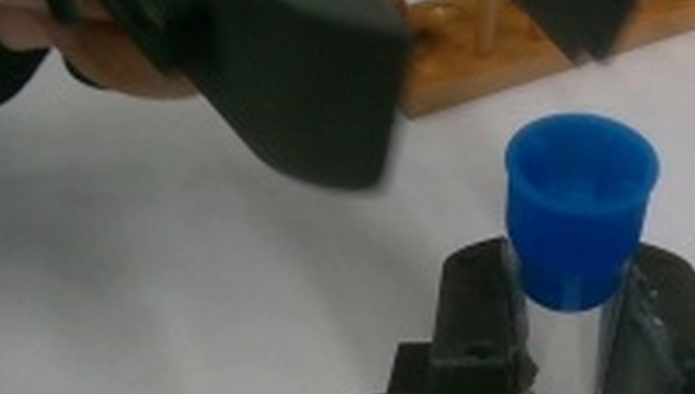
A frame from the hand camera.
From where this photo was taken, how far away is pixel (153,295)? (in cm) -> 29 centimeters
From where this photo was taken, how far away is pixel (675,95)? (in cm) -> 34 centimeters
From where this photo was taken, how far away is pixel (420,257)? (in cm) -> 29 centimeters
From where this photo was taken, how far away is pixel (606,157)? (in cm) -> 7 centimeters
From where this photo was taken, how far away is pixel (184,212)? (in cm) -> 32 centimeters
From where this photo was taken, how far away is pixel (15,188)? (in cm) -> 34 centimeters
